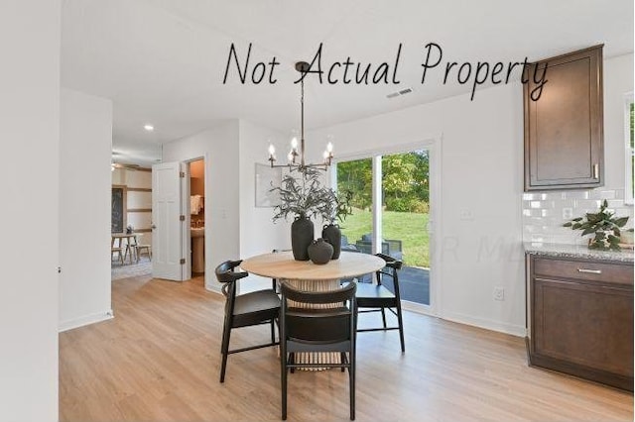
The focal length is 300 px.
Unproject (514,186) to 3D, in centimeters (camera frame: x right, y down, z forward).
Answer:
(185, -23, 280)

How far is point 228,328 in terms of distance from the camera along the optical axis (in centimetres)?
206

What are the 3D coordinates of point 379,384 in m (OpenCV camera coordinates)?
(0.42, 1.17, 2.01)

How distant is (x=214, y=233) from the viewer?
14.1 feet

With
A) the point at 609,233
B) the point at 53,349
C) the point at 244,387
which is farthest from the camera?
the point at 609,233

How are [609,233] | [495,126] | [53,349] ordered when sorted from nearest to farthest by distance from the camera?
[53,349] → [609,233] → [495,126]

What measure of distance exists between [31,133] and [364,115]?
329 cm

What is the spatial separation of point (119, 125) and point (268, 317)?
149 inches

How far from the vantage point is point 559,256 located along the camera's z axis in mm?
2113

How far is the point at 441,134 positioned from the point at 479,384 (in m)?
2.36

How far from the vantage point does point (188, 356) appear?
241cm

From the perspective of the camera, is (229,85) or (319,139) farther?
(319,139)

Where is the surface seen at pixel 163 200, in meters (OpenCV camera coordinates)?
(-2.64, -0.18, 5.11)

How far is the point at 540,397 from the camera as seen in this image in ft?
6.13

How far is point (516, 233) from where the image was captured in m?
2.80

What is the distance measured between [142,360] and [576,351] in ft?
10.4

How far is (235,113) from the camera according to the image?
12.3 feet

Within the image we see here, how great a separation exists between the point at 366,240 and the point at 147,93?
3.03 m

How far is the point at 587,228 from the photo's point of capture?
2344 millimetres

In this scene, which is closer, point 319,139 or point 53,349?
point 53,349

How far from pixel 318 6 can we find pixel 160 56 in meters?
1.40

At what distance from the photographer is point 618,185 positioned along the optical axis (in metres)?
2.35
